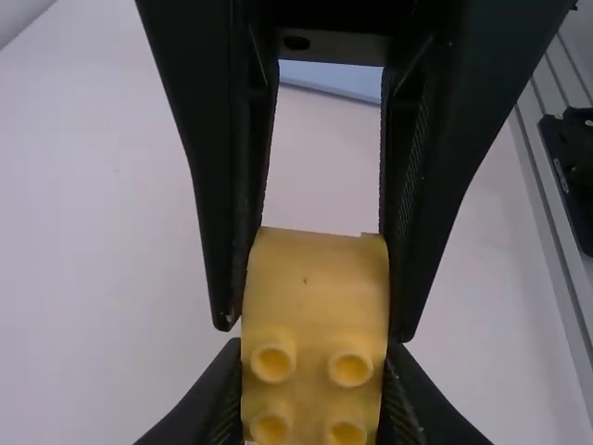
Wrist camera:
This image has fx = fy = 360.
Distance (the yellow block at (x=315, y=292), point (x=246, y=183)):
1.1 inches
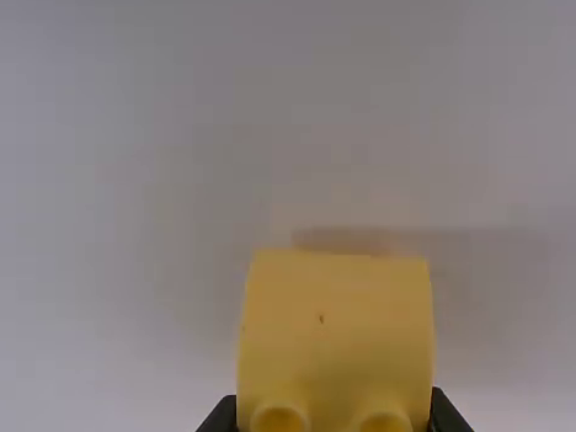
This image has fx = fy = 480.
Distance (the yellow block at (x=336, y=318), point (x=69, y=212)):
2.3 inches
